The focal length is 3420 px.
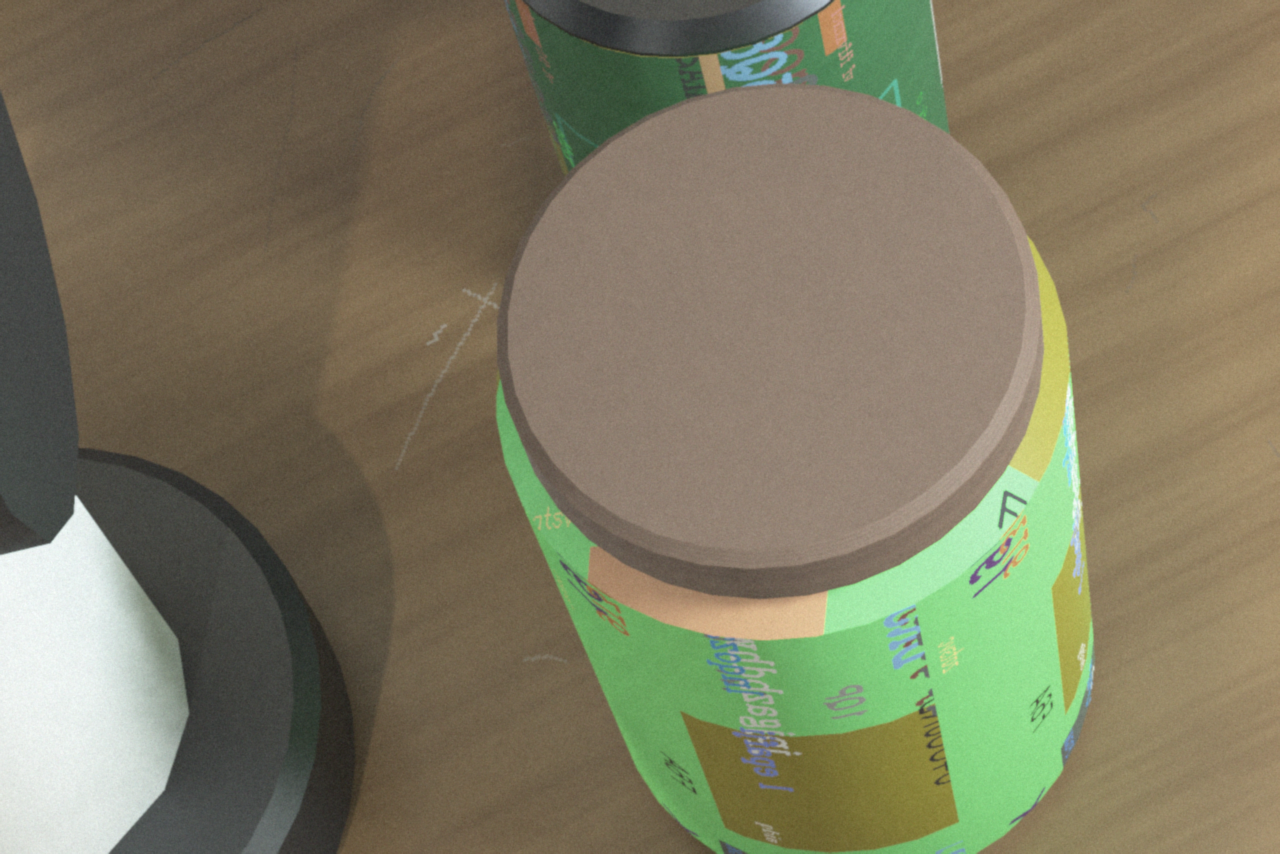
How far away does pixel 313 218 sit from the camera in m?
0.684

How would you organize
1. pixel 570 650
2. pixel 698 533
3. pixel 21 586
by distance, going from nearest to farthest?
pixel 698 533 → pixel 21 586 → pixel 570 650

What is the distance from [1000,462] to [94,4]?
11.55 inches

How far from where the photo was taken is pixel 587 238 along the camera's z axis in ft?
1.672

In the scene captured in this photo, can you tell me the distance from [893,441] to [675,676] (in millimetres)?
59

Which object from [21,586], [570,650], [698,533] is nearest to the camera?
[698,533]

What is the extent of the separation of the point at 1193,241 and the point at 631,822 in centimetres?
15.5

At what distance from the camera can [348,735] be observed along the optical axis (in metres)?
0.624

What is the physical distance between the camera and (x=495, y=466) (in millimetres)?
653

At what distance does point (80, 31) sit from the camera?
71.3 centimetres

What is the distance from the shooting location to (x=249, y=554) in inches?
24.16

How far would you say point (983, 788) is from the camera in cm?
57.5

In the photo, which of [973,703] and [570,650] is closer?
[973,703]

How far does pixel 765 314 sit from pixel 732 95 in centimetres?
3.8

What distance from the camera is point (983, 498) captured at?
19.49 inches

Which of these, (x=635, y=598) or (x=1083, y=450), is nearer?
(x=635, y=598)

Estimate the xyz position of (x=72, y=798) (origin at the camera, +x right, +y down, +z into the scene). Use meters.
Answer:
(-0.095, 0.062, 0.571)

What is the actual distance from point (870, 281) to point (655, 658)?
68mm

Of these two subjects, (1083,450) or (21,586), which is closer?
(21,586)

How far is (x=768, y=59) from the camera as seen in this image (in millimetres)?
567

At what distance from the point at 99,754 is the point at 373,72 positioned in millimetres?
183

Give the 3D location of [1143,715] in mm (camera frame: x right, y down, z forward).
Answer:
(90, 52, 612)

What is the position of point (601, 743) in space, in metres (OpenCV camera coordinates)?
(-0.007, 0.058, 0.625)
